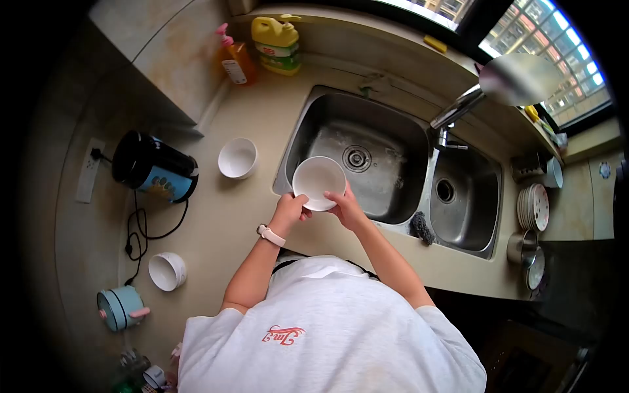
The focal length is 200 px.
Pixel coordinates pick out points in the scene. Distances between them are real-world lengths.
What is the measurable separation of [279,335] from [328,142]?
685 mm

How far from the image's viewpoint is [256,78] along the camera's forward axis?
0.54 m

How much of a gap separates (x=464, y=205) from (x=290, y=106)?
0.81 meters

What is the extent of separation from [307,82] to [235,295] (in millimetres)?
637

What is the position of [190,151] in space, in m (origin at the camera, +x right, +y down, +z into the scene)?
(-0.483, -0.210, 0.583)

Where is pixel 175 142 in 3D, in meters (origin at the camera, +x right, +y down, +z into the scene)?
(-0.578, -0.263, 0.589)

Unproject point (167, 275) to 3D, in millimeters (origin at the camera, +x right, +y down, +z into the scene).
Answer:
(-446, 187, 418)

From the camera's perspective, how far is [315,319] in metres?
0.21

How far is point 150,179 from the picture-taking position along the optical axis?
33.8 centimetres

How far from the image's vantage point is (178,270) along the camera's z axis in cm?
43.6

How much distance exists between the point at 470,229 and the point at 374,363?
32.60 inches

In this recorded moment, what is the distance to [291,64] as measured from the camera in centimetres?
49.7

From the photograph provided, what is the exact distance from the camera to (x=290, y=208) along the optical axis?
1.280 feet

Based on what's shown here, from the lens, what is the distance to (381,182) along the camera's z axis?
0.73 metres

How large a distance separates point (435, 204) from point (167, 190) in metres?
0.95

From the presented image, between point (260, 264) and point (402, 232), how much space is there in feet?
1.31

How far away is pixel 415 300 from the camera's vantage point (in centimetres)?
33.5

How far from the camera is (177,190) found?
1.489ft
